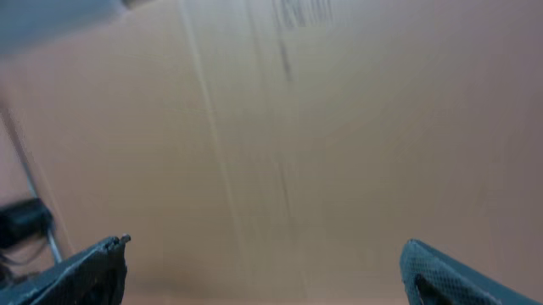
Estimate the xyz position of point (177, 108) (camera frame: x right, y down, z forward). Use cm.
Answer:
(-21.0, -9.8, 63.1)

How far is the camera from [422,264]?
8.2cm

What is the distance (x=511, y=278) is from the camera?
527 millimetres

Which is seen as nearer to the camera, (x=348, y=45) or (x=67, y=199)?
(x=348, y=45)

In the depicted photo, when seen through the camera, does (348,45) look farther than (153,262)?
No

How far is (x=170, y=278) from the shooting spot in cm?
78.4

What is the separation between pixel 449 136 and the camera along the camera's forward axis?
1.629ft

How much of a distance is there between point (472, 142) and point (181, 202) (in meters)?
0.641

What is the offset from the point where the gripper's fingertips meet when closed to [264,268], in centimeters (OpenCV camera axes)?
(-1.2, 25.3, 58.2)

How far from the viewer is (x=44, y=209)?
0.441 meters

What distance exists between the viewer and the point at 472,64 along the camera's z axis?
458 millimetres

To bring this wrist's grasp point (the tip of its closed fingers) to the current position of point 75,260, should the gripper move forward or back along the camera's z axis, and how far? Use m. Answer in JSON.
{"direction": "back", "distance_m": 0.023}

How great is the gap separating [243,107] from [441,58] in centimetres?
37.4

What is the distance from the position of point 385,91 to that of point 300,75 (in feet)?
0.524

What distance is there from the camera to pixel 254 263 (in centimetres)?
68.1

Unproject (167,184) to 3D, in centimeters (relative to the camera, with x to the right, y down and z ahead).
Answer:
(-25.9, 8.4, 70.1)

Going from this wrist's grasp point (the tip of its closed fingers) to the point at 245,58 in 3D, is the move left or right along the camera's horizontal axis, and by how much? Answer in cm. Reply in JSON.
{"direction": "left", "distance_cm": 4.7}

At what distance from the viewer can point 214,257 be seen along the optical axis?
2.345ft

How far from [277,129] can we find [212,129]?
0.150m

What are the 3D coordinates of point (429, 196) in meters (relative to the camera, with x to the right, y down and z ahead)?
(0.313, 0.089, 0.532)

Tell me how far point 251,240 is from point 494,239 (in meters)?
0.497

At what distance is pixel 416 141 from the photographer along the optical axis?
513 mm

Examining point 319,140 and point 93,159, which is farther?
point 93,159

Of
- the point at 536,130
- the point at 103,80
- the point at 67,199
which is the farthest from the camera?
the point at 67,199

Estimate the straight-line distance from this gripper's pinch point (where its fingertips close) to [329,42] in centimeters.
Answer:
48.4

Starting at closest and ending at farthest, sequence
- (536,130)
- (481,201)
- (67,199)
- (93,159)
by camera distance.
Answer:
(536,130), (481,201), (93,159), (67,199)

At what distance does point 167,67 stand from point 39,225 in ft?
1.241
